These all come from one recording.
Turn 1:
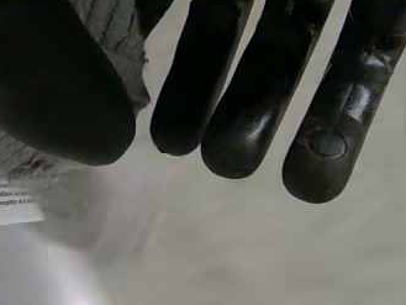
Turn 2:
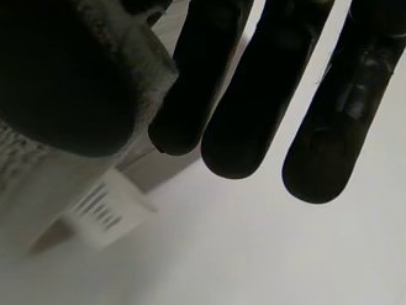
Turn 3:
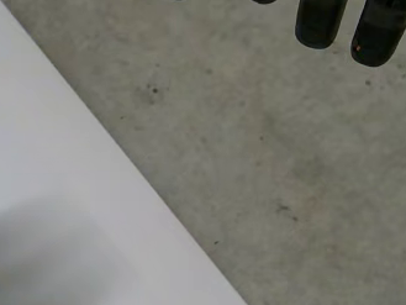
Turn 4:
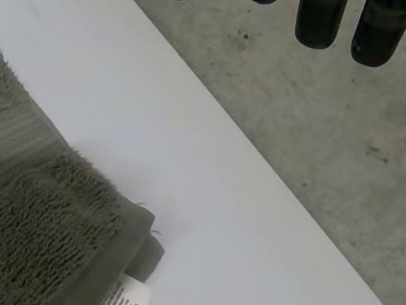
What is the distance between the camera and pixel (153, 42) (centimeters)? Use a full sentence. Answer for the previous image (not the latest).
The range from the camera to pixel (153, 42) is 57.1 cm.
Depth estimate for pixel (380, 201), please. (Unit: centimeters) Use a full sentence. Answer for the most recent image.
Relative to the camera, pixel (380, 201) sits at a depth of 60.0 cm.
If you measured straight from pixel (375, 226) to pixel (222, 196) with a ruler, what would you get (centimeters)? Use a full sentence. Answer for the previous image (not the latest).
From pixel (375, 226) to pixel (222, 196) it is 17.3 cm.
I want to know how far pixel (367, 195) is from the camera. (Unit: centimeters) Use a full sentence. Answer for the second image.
The depth at pixel (367, 195) is 43.0 cm.
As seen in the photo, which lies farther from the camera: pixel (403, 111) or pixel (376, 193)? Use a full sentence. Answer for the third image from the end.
When pixel (403, 111) and pixel (376, 193) are compared by camera distance, the farther is pixel (403, 111).
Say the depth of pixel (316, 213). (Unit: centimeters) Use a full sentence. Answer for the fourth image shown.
The distance between the lens and pixel (316, 213) is 62.5 cm.
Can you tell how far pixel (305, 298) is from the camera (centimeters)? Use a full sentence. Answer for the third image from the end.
Along the camera's viewing axis, pixel (305, 298) is 32.8 cm out.
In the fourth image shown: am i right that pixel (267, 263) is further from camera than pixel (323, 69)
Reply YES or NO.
NO
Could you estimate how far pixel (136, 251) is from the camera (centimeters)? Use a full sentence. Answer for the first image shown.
The depth at pixel (136, 251) is 62.2 cm.
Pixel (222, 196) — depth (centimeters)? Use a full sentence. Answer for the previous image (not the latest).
Seen from the camera, pixel (222, 196) lies at a depth of 58.0 cm.
